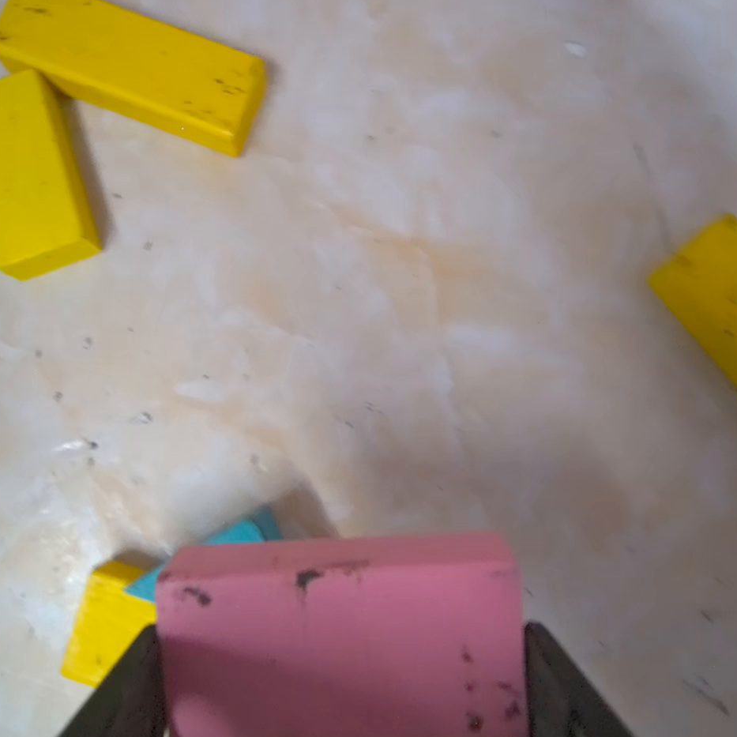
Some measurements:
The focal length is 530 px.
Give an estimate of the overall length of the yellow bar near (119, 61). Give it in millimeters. 94 millimeters
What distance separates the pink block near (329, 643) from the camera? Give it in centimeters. 8.7 centimeters
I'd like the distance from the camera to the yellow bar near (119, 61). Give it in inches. 7.2 inches
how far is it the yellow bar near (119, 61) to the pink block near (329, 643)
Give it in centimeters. 18.4 centimeters
